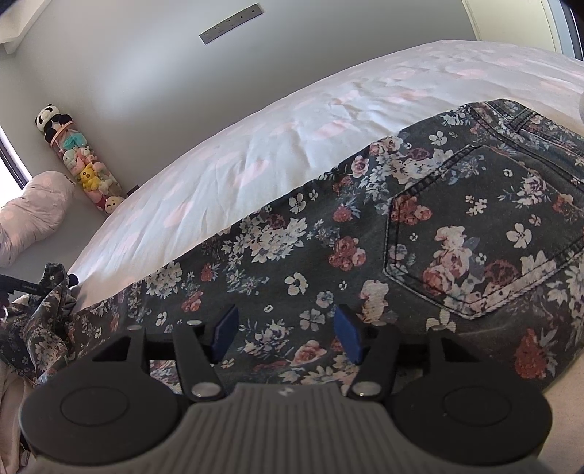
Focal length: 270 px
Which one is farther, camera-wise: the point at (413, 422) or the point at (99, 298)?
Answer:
Out of the point at (413, 422) and the point at (99, 298), the one further from the camera is the point at (99, 298).
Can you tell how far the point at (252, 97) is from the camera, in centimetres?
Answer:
The point at (252, 97) is at a depth of 153.1 cm.
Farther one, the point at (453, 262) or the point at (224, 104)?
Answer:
Comparing the point at (453, 262) with the point at (224, 104), the object at greater depth is the point at (224, 104).
